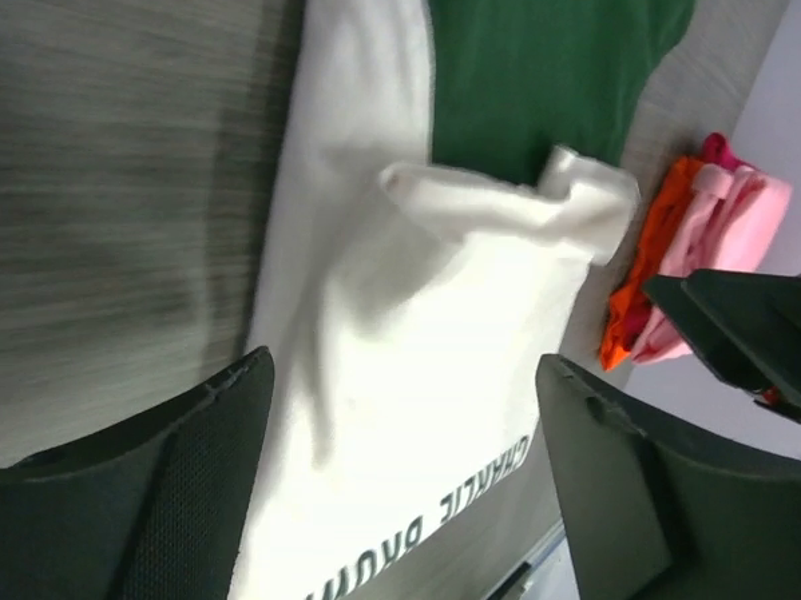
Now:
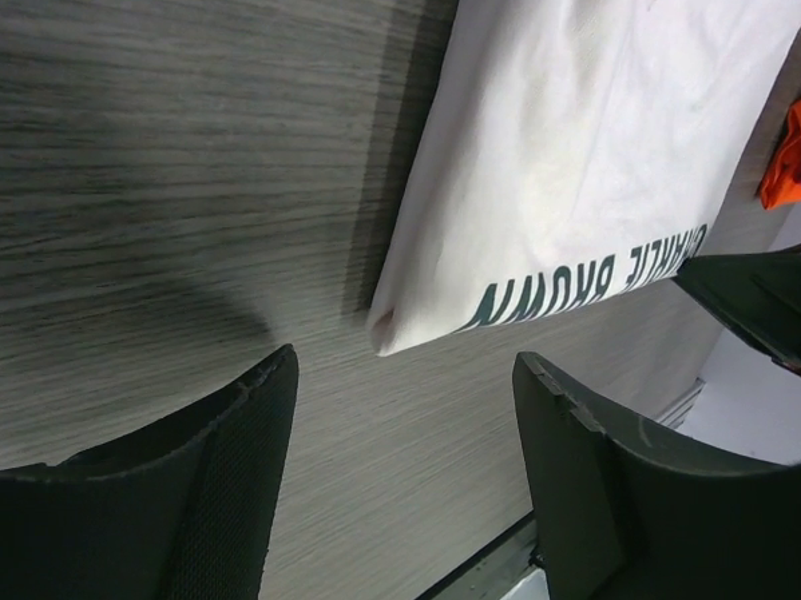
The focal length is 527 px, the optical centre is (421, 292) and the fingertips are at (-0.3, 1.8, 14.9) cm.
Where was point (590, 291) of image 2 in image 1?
[399, 552]
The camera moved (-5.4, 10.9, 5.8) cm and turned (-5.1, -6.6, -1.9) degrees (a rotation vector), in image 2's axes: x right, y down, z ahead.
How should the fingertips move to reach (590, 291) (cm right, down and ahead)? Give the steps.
Same point in image 1: (399, 552)
Lens distortion: small
Corrected for the turn = (399, 552) rotated by (5.1, 6.6, 1.9) degrees = (452, 496)
Shift in y = 496 - 291 = 205 px
Pixels from centre = 496 - 292 = 204 px
Depth = (focal length * move down - pixels from centre * move ahead) / shift = (527 * 10.9 - 204 * 5.8) / 205 = (5744.3 - 1183.2) / 205 = 4561.1 / 205 = 22.2 cm
Right of the camera = (x - centre x) * depth / focal length = (590 - 421) * 22.2 / 527 = 7.1 cm
Down from the camera = (y - centre y) * depth / focal length = (291 - 292) * 22.2 / 527 = 0.0 cm
From the fingertips = (right, down, depth) - fingertips = (7.1, 0.0, 22.2) - (-0.3, 1.8, 14.9) = (7.4, -1.8, 7.3) cm
Between the fingers? no
